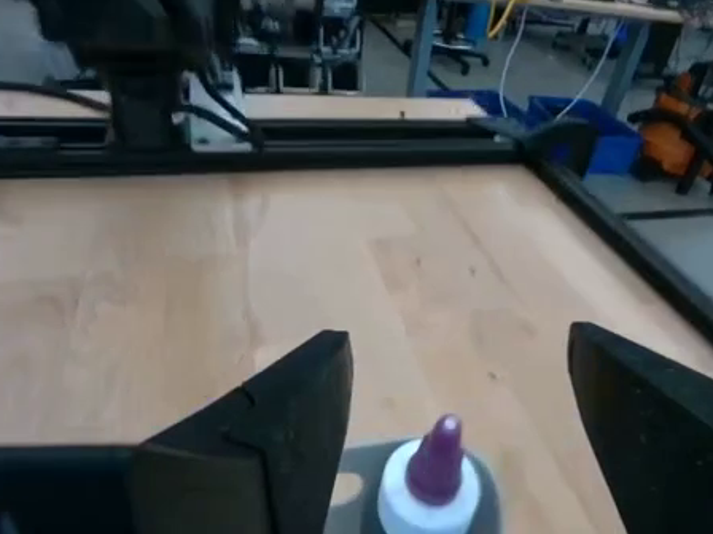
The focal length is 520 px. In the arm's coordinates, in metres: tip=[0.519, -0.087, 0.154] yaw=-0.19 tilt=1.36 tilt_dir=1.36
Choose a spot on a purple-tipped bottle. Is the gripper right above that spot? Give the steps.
Purple-tipped bottle: at (436, 477)
Where the gripper would land: (434, 458)
Gap right in the picture ≈ 0.001 m
Gap up in the picture ≈ -0.001 m
Picture right, in the arm's axes = (cos(yaw), sin(yaw)) = (cos(-0.19), sin(-0.19)) = (0.982, -0.189)
Picture up, in the arm's axes = (-sin(yaw), cos(yaw)) = (0.189, 0.982)
Move = gap right · picture right + gap up · picture up = 0.001 · (0.982, -0.189) + (-0.001) · (0.189, 0.982) = (0.001, -0.001) m
Goal = tip + move = (0.519, -0.087) + (0.001, -0.001) = (0.520, -0.088) m
Length of the move = √(0.001² + (-0.001)²) = 0.001 m
Lined up (within 0.02 m)? 0.001 < 0.02, so yes
